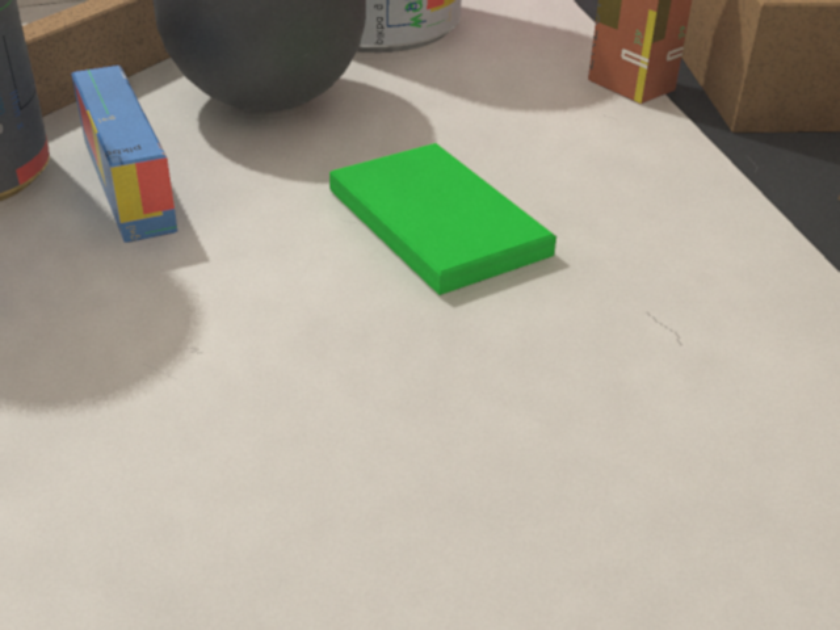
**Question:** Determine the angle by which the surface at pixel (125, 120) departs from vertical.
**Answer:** approx. 90°

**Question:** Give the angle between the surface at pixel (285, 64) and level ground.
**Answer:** approx. 77°

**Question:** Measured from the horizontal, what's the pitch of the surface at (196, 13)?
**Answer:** approx. 77°

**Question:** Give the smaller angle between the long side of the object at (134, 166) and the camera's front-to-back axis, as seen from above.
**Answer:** approx. 25°

